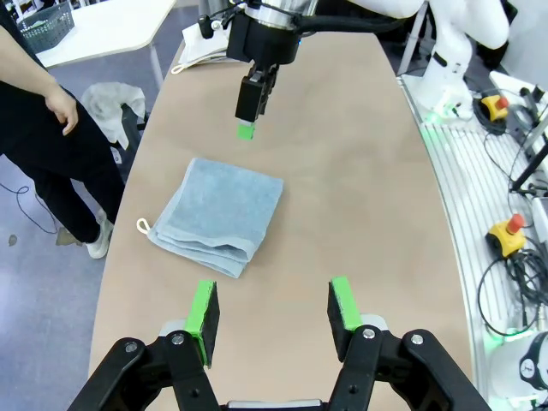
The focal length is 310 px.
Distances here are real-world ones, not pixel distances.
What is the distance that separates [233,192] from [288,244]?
0.444ft

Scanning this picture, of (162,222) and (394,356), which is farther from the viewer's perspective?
(162,222)

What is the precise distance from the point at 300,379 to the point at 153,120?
0.585 m

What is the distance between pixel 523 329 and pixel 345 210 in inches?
19.48

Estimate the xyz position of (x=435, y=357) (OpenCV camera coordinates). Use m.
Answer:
(0.052, 0.047, 0.082)

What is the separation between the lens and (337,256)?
480mm

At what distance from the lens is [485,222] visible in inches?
26.38

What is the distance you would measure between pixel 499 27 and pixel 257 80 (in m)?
0.647

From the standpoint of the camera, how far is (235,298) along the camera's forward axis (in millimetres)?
445

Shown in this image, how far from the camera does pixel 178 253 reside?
0.476 metres

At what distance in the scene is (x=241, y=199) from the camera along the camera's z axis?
20.80 inches

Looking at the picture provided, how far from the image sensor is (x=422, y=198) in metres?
0.536

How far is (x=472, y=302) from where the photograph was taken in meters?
0.568

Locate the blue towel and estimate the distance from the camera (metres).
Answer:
[220, 214], 0.513 metres

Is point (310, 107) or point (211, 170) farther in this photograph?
point (310, 107)

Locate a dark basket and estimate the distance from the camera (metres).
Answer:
(45, 24), 0.832 metres

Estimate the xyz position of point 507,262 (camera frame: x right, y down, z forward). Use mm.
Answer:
(579, 125, 603)

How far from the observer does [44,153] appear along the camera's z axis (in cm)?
71.7
